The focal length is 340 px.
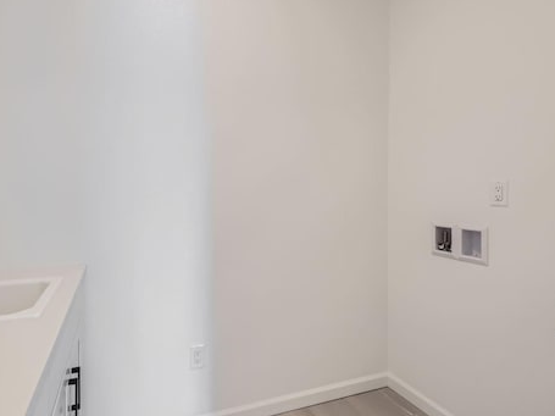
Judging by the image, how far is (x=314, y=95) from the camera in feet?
6.48

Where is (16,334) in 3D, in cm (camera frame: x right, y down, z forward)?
(-66, 32, 82)

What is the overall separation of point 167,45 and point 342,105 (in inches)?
41.0

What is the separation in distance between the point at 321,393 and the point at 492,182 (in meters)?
1.44

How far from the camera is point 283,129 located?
190 centimetres

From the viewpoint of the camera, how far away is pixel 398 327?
2.22 meters

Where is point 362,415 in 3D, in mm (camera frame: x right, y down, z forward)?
(446, 1113, 1990)

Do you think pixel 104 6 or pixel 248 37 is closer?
pixel 104 6

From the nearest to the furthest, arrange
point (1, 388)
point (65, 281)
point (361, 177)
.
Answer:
1. point (1, 388)
2. point (65, 281)
3. point (361, 177)

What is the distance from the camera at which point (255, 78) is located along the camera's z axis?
71.1 inches

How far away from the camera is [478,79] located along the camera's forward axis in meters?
1.69

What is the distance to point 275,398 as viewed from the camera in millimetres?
1959

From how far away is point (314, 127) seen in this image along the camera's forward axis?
199 centimetres

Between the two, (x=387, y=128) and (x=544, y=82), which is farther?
(x=387, y=128)

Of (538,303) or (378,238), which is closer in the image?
(538,303)

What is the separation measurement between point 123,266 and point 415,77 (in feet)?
6.15

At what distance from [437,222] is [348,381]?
1070 mm

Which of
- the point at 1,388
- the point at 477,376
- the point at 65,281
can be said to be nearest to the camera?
the point at 1,388

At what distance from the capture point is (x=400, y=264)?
219cm

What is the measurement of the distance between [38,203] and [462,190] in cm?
198

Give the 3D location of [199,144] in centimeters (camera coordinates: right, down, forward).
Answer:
(-40, -32, 169)

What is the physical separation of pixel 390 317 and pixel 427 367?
1.05ft

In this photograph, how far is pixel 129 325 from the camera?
5.23 feet
